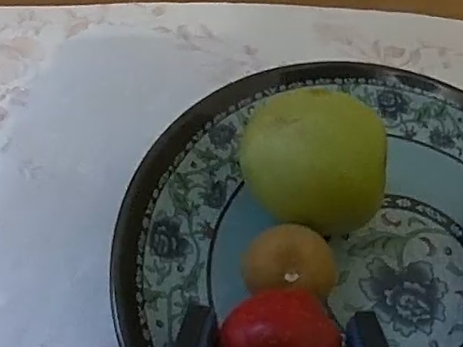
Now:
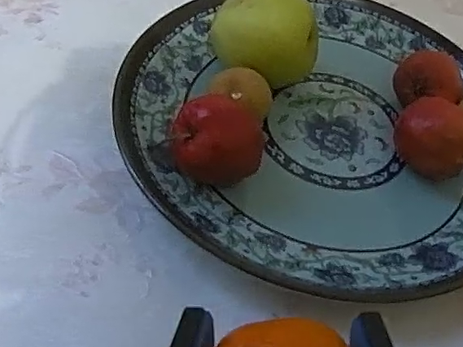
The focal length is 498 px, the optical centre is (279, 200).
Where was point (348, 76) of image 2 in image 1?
[415, 196]
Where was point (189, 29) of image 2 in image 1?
[205, 141]
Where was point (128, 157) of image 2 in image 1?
out of view
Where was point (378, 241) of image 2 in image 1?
out of view
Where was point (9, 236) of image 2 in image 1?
out of view
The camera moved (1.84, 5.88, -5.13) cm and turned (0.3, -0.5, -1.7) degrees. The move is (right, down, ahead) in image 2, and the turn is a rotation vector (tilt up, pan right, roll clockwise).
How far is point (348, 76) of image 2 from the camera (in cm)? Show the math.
Match in image 1: (415, 196)
Lens distortion: small
Without the rotation = (415, 196) rotated by (-0.3, 0.5, 1.7) degrees = (420, 203)
Parallax in y = 203 - 76 = 127 px
Pixels from centre = 203 - 200 = 3 px
Depth = (focal length * move down - pixels from centre * move ahead) / parallax = (498 * 5.88 - 3 * (-5.13)) / 127 = (2928.24 - (-15.39)) / 127 = 2943.63 / 127 = 23.2 cm
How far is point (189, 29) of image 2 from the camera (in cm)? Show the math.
Match in image 1: (205, 141)
Lens distortion: too large to triangulate
Depth by eye: about 21.4 cm
